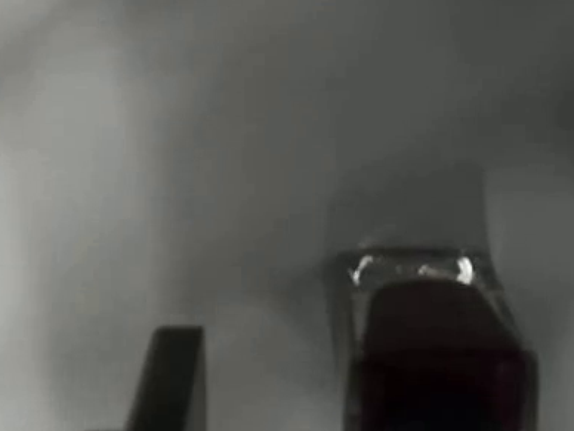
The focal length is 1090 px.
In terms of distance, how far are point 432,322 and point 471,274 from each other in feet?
0.084

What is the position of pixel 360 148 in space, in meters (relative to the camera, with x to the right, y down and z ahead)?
(0.012, -0.011, 0.181)

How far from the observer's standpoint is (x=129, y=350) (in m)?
0.194

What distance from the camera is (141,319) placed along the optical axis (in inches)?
7.55

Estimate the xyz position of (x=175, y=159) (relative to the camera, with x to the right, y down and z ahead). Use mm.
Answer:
(-19, -9, 182)

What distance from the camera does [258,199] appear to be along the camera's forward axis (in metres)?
0.184

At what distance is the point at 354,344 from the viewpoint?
16.2 centimetres

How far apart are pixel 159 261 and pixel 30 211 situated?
0.023 m

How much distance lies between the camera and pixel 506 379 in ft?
0.502

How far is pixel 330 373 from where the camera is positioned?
0.195 m

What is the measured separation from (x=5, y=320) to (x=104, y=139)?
0.038 metres

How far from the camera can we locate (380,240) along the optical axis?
0.611 ft

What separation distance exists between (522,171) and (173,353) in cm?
7.1

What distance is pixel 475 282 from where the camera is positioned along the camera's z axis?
0.184 metres

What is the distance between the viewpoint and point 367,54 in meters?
0.176

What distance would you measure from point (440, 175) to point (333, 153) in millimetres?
18

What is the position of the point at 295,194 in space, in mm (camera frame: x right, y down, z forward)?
(1, -4, 184)

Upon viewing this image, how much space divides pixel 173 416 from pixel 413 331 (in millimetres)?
45
